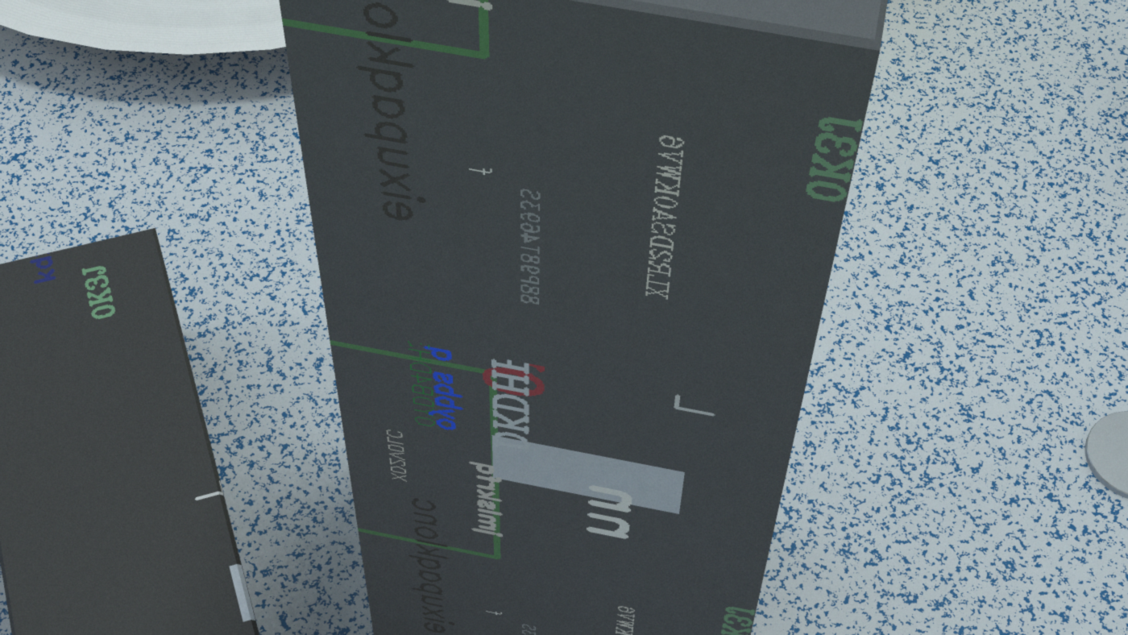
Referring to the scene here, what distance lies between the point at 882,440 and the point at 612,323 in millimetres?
186

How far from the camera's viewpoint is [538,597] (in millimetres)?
317

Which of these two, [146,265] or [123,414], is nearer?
[123,414]

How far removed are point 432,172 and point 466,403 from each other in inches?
2.07

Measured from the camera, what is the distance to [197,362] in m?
0.428

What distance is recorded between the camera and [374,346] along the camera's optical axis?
0.265 metres

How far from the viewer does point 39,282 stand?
0.392 m

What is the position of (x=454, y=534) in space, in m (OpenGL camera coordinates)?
(-0.019, -0.038, -0.305)

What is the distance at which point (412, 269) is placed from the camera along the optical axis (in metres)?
0.248

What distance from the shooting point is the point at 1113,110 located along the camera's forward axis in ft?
1.593

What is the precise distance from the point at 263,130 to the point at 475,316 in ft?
0.780

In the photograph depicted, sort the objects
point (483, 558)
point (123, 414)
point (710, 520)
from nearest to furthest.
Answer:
point (710, 520)
point (483, 558)
point (123, 414)

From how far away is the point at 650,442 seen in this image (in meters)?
0.270

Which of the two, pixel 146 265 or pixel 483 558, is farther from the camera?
pixel 146 265

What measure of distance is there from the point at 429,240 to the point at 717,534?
0.077m

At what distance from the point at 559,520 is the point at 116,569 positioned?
0.344 feet

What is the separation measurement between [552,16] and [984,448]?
245mm

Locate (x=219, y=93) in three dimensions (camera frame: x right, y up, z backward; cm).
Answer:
(-9.5, 6.2, -48.4)

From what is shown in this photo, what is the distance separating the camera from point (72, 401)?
37.3 centimetres

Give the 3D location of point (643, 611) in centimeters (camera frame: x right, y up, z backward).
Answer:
(1.4, -5.2, -31.2)

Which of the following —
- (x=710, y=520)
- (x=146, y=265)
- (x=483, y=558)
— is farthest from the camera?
(x=146, y=265)

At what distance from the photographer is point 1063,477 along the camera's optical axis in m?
0.413

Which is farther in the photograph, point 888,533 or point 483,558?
point 888,533
